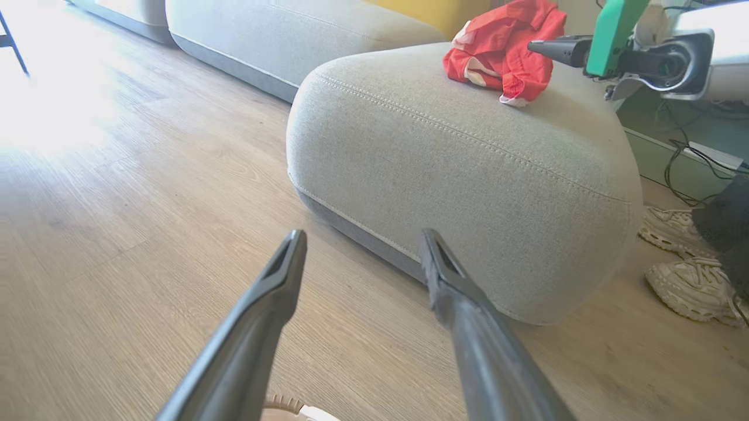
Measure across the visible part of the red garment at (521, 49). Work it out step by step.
True size ≈ 13.7 cm
Endpoints: (466, 24), (552, 64)
Size in the image = √((552 - 466)² + (64 - 24)²) = 95 px
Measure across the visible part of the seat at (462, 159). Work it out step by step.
True size ≈ 52.4 cm
Endpoints: (299, 91), (637, 232)
Size in the image = √((637 - 299)² + (232 - 91)²) = 366 px
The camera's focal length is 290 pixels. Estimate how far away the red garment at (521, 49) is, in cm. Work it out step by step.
Distance = focal length · true size / size in the image = 290 · 13.7 / 95 = 41.8 cm
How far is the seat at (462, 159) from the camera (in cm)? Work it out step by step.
Distance = focal length · true size / size in the image = 290 · 52.4 / 366 = 41.5 cm
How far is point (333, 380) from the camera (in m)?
0.425
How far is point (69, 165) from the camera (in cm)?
65.3
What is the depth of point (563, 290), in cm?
38.3
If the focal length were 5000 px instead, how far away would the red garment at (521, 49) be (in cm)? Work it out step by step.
Distance = focal length · true size / size in the image = 5000 · 13.7 / 95 = 721.1 cm
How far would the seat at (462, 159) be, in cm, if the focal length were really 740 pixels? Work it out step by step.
Distance = focal length · true size / size in the image = 740 · 52.4 / 366 = 105.9 cm
